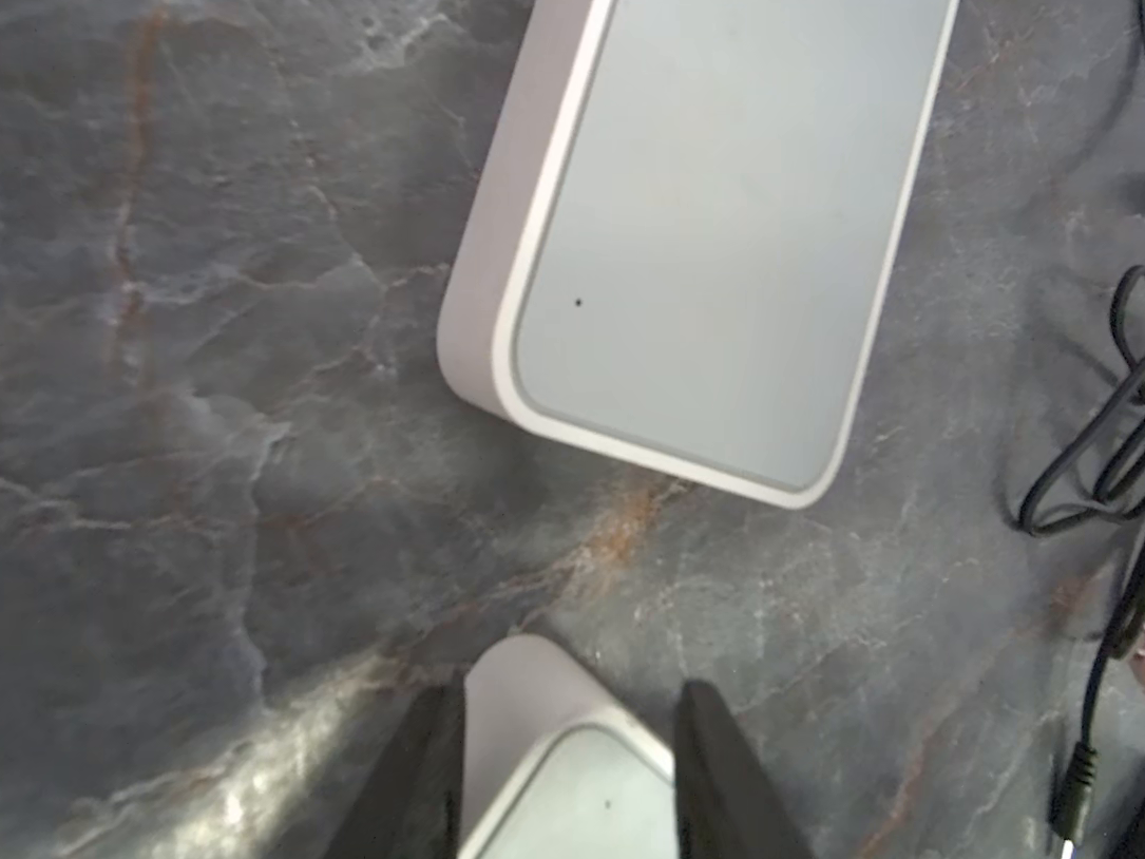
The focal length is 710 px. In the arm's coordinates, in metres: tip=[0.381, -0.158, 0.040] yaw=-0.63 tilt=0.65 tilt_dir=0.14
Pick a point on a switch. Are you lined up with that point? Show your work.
Switch: pixel (564, 806)
Where the gripper would land, going straight down: (491, 670)
Gap right in the picture ≈ 0.005 m
Gap up in the picture ≈ -0.014 m
Picture right, in the arm's axes = (cos(yaw), sin(yaw)) = (cos(-0.63), sin(-0.63)) = (0.808, -0.589)
Picture up, in the arm's axes = (-sin(yaw), cos(yaw)) = (0.589, 0.808)
Move = gap right × picture right + gap up × picture up = 0.005 × (0.808, -0.589) + (-0.014) × (0.589, 0.808) = (-0.004, -0.014) m
New position = tip + move = (0.381, -0.158) + (-0.004, -0.014) = (0.377, -0.172) m
Distance to move = √((-0.004)² + (-0.014)²) = 0.015 m
Lined up (within 0.02 m)? 0.015 < 0.02, so yes
